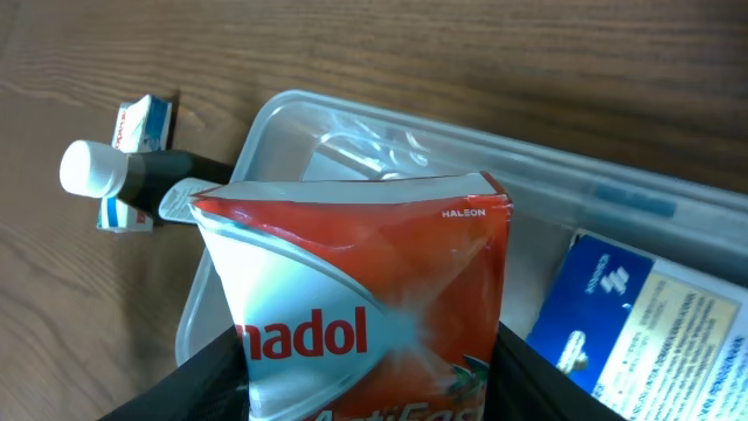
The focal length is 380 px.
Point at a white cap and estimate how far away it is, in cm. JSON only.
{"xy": [95, 163], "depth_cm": 20.5}
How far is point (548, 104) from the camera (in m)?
0.200
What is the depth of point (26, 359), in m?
0.410
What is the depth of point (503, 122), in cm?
21.0
